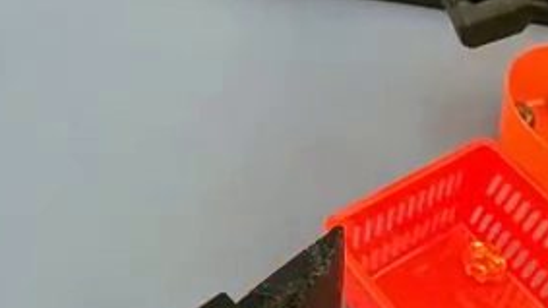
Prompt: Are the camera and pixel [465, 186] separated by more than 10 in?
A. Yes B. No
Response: A. Yes

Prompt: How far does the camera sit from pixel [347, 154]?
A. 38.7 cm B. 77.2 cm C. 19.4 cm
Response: A. 38.7 cm

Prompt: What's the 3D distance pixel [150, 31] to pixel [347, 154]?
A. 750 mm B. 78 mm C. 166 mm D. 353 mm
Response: C. 166 mm

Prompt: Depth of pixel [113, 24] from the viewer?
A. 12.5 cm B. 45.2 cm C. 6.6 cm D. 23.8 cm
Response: B. 45.2 cm

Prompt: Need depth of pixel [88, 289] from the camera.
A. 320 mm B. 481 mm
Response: A. 320 mm

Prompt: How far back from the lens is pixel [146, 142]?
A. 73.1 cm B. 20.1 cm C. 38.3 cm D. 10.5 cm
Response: C. 38.3 cm

